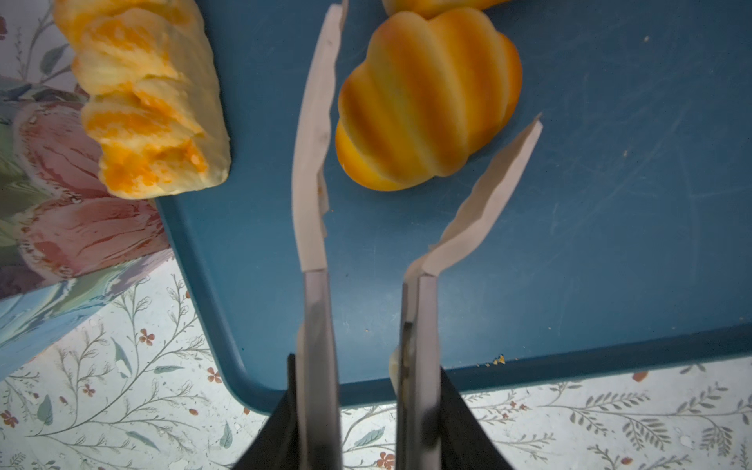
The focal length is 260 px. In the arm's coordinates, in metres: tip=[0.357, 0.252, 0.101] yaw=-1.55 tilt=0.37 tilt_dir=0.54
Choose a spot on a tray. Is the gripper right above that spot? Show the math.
Tray: at (604, 279)
Spot straight below the gripper: (393, 294)
Offset right in the picture ≈ 0.119 m
Offset up in the picture ≈ 0.015 m
Picture right, in the arm's axes = (cos(yaw), sin(yaw)) = (cos(-1.55), sin(-1.55)) = (0.021, -1.000)
Picture up, in the arm's axes = (-sin(yaw), cos(yaw)) = (1.000, 0.021)
Move = offset right × picture right + offset up × picture up = 0.119 × (0.021, -1.000) + 0.015 × (1.000, 0.021) = (0.017, -0.119) m
Goal = tip + move = (0.357, 0.252) + (0.017, -0.119) = (0.374, 0.133) m
Distance to move = √(0.017² + (-0.119)²) = 0.120 m
Lined up (within 0.02 m)? 0.120 ≥ 0.02, so no
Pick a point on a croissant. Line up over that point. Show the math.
Croissant: at (429, 96)
Spot straight below the gripper: (393, 294)
Offset right in the picture ≈ 0.019 m
Offset up in the picture ≈ 0.096 m
Picture right, in the arm's axes = (cos(yaw), sin(yaw)) = (cos(-1.55), sin(-1.55)) = (0.021, -1.000)
Picture up, in the arm's axes = (-sin(yaw), cos(yaw)) = (1.000, 0.021)
Move = offset right × picture right + offset up × picture up = 0.019 × (0.021, -1.000) + 0.096 × (1.000, 0.021) = (0.096, -0.017) m
Goal = tip + move = (0.357, 0.252) + (0.096, -0.017) = (0.453, 0.235) m
Distance to move = √(0.096² + (-0.017)²) = 0.097 m
Already lined up (within 0.02 m)? 0.097 ≥ 0.02, so no
